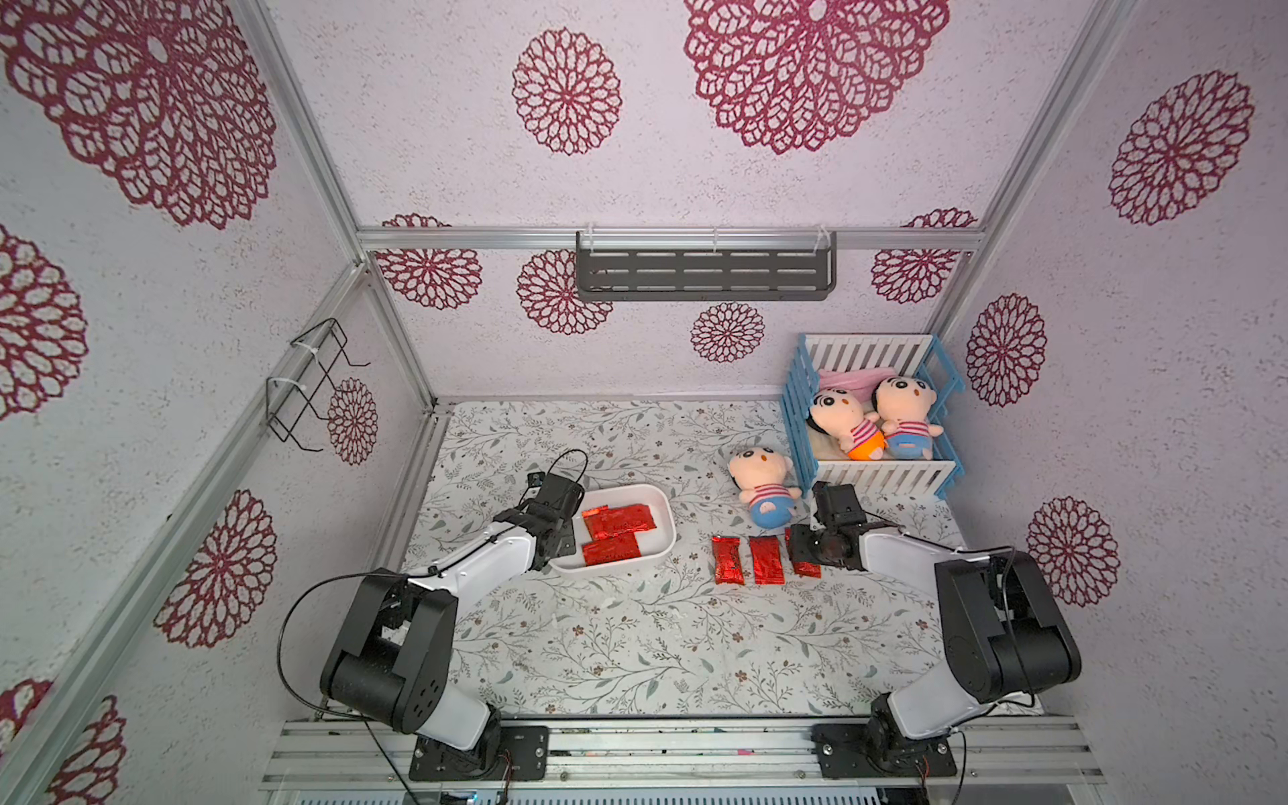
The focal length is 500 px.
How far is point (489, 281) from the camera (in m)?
1.035
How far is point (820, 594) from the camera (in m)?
0.923
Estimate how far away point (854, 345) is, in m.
1.080
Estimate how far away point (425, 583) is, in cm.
48.5
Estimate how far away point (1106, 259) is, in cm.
73.3
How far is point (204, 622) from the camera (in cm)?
64.5
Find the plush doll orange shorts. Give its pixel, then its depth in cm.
(840, 414), 103.0 cm
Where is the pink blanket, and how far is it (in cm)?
(861, 384), 111.7 cm
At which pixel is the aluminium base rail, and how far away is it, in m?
(314, 754), 0.765 m
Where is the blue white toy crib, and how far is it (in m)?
(866, 414), 1.053 m
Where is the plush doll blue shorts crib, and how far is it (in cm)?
(903, 404), 102.0 cm
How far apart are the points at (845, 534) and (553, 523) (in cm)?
41.6
